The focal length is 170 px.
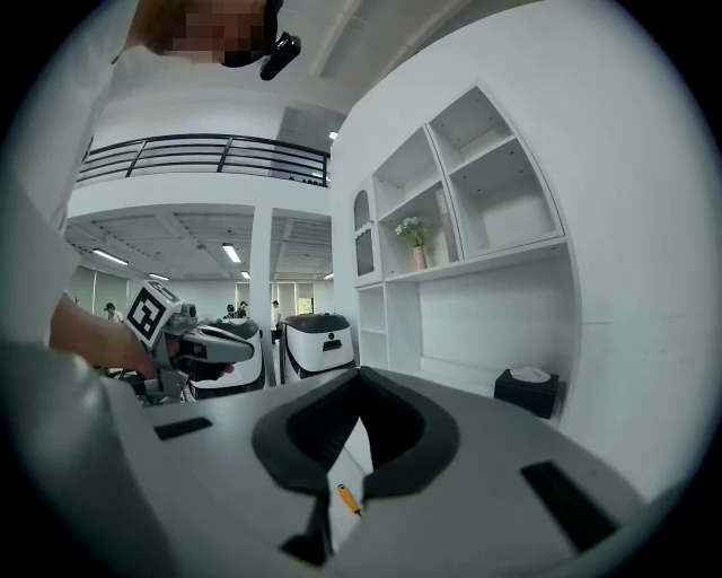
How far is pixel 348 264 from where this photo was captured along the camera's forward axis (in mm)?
1651

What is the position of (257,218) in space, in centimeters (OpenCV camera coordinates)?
(-116.1, -78.8, 166.9)

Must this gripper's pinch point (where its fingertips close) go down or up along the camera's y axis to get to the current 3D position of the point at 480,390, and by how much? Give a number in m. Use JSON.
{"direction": "down", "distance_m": 0.360}

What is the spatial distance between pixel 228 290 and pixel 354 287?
5369 millimetres

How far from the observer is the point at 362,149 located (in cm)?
140.0

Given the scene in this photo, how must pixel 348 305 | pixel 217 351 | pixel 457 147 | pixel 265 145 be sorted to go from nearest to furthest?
pixel 217 351, pixel 457 147, pixel 348 305, pixel 265 145

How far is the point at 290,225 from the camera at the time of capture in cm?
236.2

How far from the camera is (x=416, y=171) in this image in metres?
0.833

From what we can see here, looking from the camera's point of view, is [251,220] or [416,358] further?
[251,220]

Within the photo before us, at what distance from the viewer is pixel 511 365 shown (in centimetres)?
49.8

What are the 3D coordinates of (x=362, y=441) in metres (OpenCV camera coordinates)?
(0.005, 0.446, 0.397)

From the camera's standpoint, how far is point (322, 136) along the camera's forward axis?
305.5 centimetres

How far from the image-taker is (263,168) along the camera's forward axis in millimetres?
1902

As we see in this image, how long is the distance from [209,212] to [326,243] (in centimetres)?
213.0

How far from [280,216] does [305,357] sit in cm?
178.1

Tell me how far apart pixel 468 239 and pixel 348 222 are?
1362 mm

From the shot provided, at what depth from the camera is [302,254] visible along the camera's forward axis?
3886mm

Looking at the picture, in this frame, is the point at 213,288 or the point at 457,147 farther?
the point at 213,288

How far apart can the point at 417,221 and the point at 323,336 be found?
985 mm

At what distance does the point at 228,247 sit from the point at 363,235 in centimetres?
280.5

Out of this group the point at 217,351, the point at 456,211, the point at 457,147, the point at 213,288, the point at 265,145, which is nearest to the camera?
the point at 217,351

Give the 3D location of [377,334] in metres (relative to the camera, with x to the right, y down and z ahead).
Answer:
(0.103, 0.292, 1.051)

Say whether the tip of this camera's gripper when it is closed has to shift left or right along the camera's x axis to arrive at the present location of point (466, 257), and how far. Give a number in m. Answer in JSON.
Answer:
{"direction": "right", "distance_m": 0.326}

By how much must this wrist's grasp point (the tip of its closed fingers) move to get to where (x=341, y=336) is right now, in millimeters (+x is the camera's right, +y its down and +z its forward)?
(-150, 331, 1206)

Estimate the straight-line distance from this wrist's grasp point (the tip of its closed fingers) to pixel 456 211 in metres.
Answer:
0.574

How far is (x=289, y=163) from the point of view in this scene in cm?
205.7

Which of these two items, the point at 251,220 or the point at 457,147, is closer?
the point at 457,147
